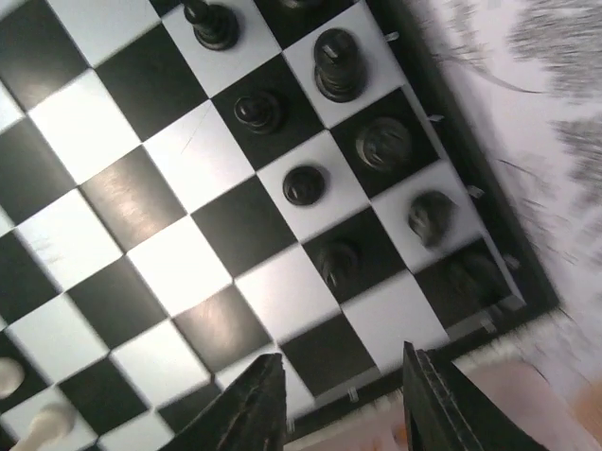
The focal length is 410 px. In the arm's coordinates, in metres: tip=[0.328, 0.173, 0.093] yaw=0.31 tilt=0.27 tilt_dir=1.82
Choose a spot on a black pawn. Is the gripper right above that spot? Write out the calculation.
Black pawn: pixel (213, 19)
Where the gripper would land: (352, 286)
Gap right in the picture ≈ -0.043 m
Gap up in the picture ≈ 0.095 m
Picture right, in the arm's axes = (cos(yaw), sin(yaw)) = (cos(0.31), sin(0.31)) = (0.952, 0.305)
Picture up, in the arm's axes = (-sin(yaw), cos(yaw)) = (-0.305, 0.952)
Move = gap right * picture right + gap up * picture up = -0.043 * (0.952, 0.305) + 0.095 * (-0.305, 0.952) = (-0.070, 0.077) m
Goal = tip + move = (0.328, 0.173) + (-0.070, 0.077) = (0.258, 0.250) m
Distance to move = sqrt((-0.070)^2 + 0.077^2) = 0.104 m
Lined up (within 0.02 m)? 0.104 >= 0.02, so no
